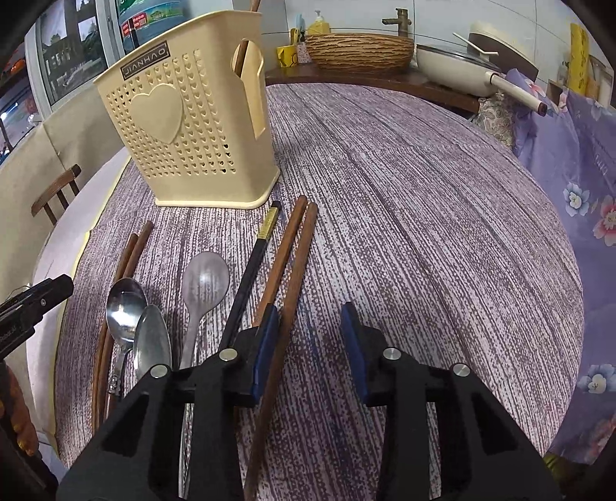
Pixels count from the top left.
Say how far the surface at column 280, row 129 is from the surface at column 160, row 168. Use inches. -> 7 inches
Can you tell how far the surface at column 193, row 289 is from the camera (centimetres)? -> 13 centimetres
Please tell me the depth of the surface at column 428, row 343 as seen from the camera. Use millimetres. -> 111 millimetres
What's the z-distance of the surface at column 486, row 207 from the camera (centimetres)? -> 17 centimetres
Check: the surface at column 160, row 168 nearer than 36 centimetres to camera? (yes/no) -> Yes
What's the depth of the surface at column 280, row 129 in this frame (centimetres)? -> 29 centimetres
